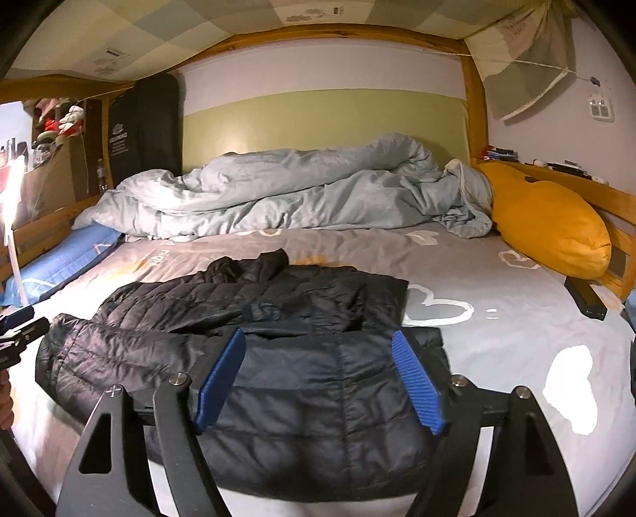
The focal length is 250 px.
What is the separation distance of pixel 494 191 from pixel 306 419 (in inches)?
33.64

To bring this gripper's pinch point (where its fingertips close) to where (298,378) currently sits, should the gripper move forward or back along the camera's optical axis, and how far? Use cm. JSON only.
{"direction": "forward", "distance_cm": 6.2}

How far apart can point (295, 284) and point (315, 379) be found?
216mm

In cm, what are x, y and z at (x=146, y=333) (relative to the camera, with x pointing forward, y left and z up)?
(23.6, 20.4, -8.1)

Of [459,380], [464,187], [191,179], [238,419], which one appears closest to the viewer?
[459,380]

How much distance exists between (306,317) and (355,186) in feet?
1.782

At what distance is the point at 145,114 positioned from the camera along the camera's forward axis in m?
0.838

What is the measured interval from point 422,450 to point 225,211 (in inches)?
30.76

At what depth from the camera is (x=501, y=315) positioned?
29.3 centimetres

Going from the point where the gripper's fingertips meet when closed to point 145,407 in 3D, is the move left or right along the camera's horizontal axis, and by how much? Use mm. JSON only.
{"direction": "left", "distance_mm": 62}

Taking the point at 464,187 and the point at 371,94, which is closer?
the point at 464,187

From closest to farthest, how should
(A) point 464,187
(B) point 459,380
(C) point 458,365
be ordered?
(B) point 459,380 < (C) point 458,365 < (A) point 464,187

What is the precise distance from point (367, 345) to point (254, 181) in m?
0.660

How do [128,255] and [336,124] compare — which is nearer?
[128,255]

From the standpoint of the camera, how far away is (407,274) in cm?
45.5

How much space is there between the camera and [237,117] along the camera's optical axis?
0.947 meters

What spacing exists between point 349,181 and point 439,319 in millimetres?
538

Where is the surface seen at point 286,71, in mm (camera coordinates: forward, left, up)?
(854, 133, 885)

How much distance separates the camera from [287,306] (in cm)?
30.5

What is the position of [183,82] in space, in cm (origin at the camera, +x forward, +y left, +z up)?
(84.7, 67.4, 93.4)

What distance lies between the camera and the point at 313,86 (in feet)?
2.902

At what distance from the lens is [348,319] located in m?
0.278

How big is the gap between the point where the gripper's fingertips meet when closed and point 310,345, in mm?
91

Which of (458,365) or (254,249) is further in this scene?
(254,249)

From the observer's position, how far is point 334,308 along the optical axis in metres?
0.296

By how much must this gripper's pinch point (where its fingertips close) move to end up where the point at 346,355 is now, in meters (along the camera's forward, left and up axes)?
(0.073, -0.025, -0.041)

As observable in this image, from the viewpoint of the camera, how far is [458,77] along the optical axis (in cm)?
79.6
